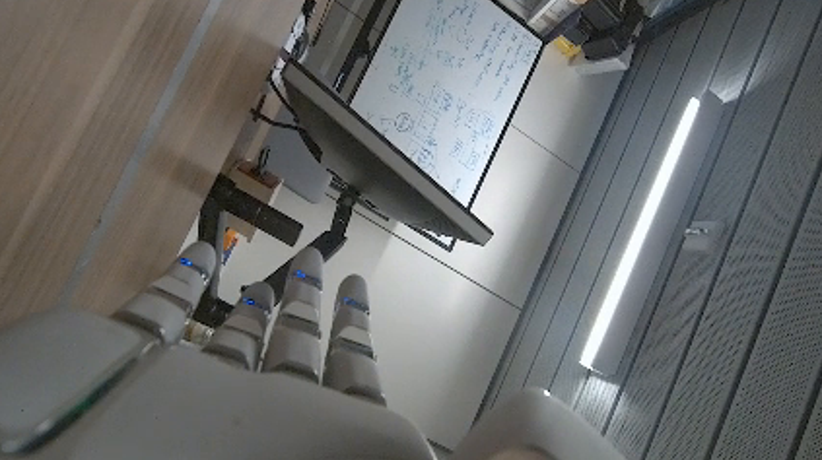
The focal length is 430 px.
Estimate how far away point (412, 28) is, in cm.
212.7
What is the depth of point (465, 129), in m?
2.22
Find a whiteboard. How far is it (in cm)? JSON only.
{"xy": [436, 96], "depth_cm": 217.0}
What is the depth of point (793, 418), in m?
1.21
